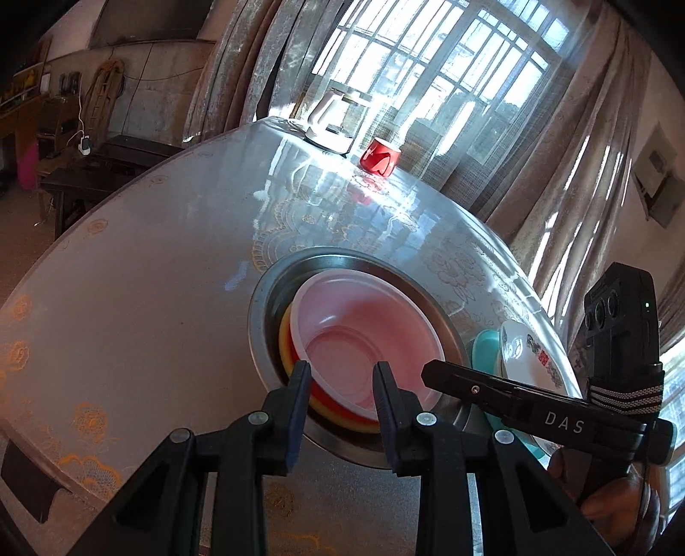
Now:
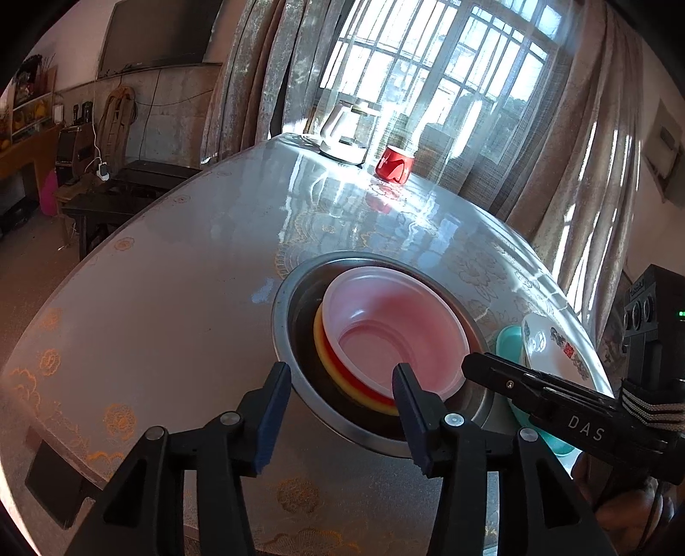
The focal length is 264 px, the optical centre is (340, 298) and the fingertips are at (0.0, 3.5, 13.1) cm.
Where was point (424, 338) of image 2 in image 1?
[396, 346]
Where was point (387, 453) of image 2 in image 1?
[356, 461]
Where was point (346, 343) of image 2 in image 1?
[314, 349]
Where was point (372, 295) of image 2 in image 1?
[344, 300]
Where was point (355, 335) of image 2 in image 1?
[324, 341]
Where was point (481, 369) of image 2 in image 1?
[443, 376]
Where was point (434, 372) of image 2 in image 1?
[405, 379]
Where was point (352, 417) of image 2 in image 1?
[323, 422]
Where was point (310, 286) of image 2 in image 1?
[286, 285]
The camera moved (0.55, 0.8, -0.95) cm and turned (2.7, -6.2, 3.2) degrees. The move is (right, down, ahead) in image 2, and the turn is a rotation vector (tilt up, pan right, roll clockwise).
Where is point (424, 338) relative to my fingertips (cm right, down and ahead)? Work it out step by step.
Same point in image 1: (396, 346)
Lens distortion: too large to triangulate
Estimated depth ~ 21.1 cm
Right of the camera ~ 7.0 cm
Down from the camera ~ 3.3 cm
Offset = (right, down, depth) - fingertips = (7.0, 3.3, 21.1) - (0.0, 3.5, 13.1) = (7.0, -0.2, 8.0) cm
If I closed now, would that point be between the fingertips? no
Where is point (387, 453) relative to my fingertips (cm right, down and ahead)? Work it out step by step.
Same point in image 1: (356, 461)
Lens distortion: too large to triangulate
Estimated depth ~ 11.6 cm
Right of the camera ~ 2.4 cm
Down from the camera ~ 7.9 cm
Offset = (right, down, depth) - fingertips = (2.4, 7.9, 11.6) - (0.0, 3.5, 13.1) = (2.4, 4.4, -1.5) cm
If I closed now, would that point be between the fingertips? no
